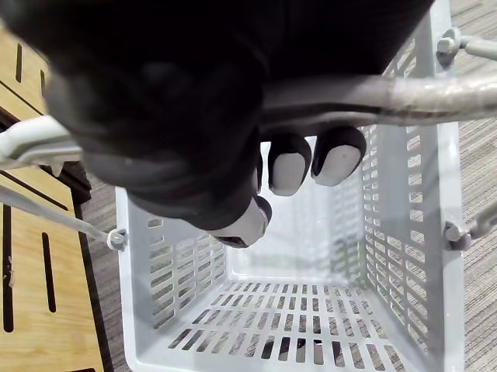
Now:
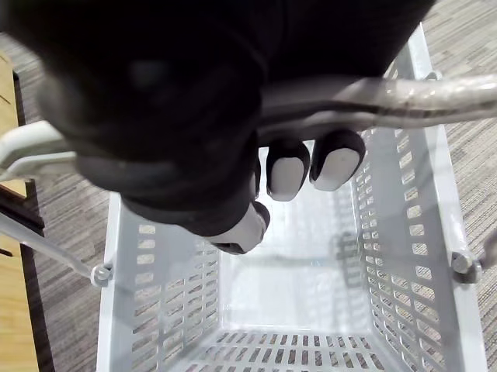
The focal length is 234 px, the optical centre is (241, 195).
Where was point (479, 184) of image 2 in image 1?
out of view
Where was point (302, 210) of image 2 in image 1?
hidden
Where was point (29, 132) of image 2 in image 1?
on the gripper
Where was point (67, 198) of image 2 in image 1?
hidden
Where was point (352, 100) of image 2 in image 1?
on the gripper
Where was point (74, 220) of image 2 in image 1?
hidden
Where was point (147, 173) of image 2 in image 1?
on the gripper
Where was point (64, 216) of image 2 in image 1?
hidden
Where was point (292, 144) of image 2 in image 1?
on the gripper
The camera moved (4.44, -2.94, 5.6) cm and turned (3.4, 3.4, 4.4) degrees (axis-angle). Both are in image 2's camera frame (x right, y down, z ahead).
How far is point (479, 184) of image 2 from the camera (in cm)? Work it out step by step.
Same point in image 1: out of view, so can't triangulate
Depth ≈ 55.6 cm
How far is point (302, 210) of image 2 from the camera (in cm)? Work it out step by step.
Same point in image 1: hidden, so can't triangulate
Depth ≈ 35.9 cm
